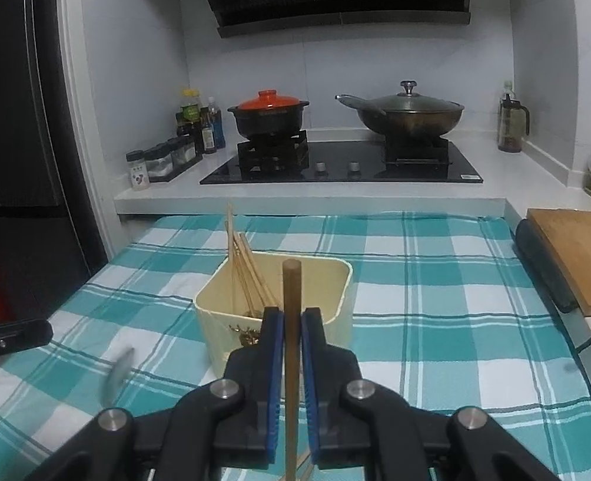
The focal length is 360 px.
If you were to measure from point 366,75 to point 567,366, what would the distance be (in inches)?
44.35

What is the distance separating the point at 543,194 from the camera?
0.703 m

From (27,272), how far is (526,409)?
1587mm

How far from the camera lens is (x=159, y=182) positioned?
1.039 m

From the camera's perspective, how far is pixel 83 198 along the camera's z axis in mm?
888

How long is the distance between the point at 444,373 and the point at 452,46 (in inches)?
44.46

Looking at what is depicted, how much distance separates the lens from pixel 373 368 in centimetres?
42.7

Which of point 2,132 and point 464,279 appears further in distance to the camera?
point 2,132

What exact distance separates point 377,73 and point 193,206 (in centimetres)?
80.0

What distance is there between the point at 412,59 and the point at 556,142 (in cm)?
58.7

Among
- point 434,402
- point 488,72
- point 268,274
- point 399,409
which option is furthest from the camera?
point 488,72

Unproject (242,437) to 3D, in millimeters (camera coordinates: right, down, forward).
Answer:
(-11, 42, 68)

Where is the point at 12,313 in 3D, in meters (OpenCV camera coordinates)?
(-1.448, 0.402, 1.414)

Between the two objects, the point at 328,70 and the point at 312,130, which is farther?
the point at 312,130

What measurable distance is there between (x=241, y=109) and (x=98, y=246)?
23.16 inches

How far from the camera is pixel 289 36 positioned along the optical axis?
1.169 metres

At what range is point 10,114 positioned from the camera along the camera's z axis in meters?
0.843

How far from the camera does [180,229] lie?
2.780ft

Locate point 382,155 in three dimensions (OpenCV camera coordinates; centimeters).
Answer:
(26.4, -25.4, 104.8)

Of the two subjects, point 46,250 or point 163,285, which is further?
point 46,250

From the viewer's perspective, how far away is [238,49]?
1227mm

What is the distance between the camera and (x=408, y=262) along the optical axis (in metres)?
0.635

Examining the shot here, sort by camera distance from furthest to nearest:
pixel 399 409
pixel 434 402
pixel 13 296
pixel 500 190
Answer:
pixel 13 296, pixel 500 190, pixel 434 402, pixel 399 409
